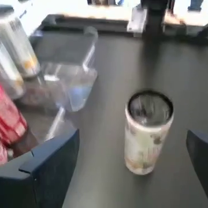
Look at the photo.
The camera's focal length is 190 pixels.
the mid-table can at (148,133) lateral position vs fingertips (inches; use signs: + is right): 1.0
fingertip approach distance the mid-table can at (148,133) (inches): 3.6
